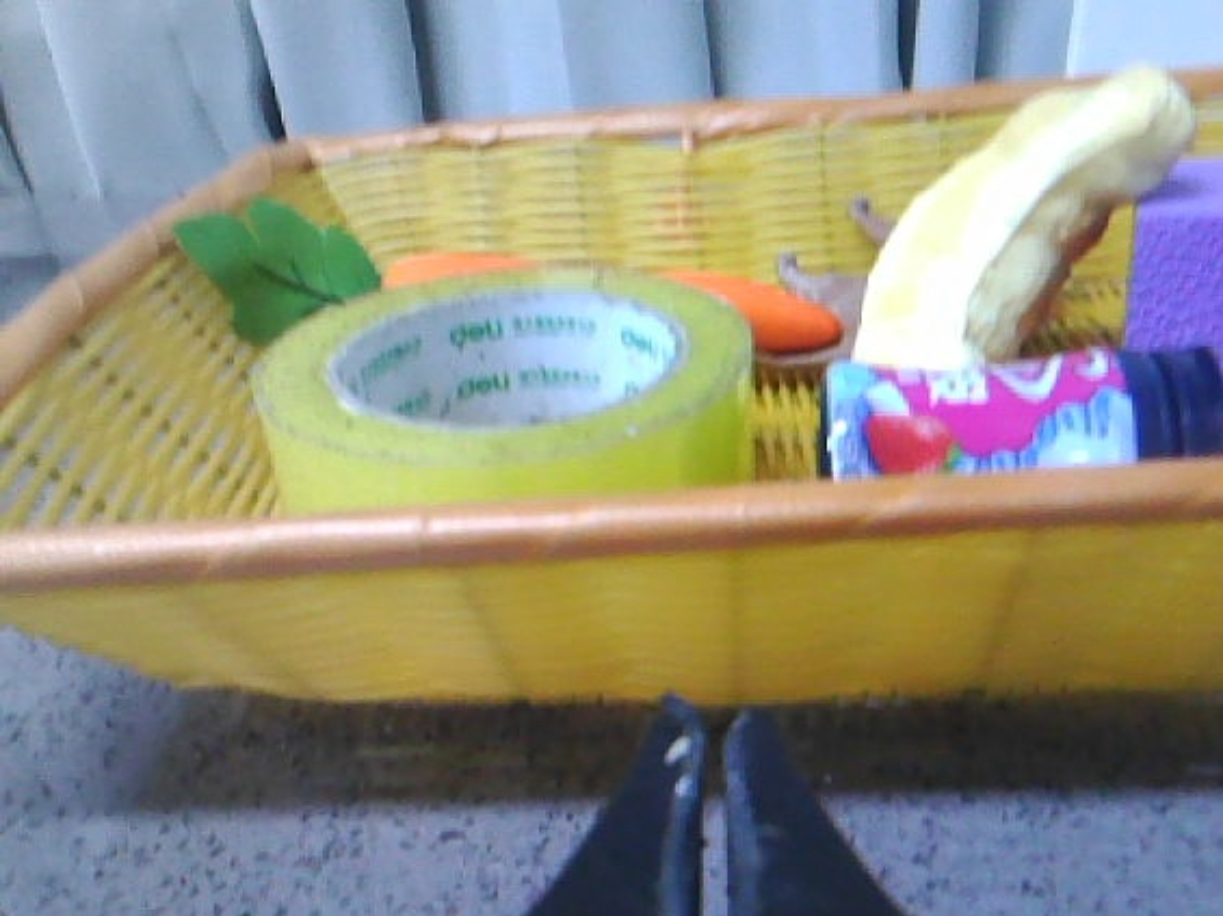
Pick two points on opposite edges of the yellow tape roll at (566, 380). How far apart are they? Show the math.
Physical size: about 10.2 cm
Edge pixels: (257, 402), (749, 370)
Size in pixels = sqrt((749 - 257)^2 + (402 - 370)^2) = 493 px
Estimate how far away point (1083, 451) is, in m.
0.210
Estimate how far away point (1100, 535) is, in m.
0.153
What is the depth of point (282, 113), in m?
0.580
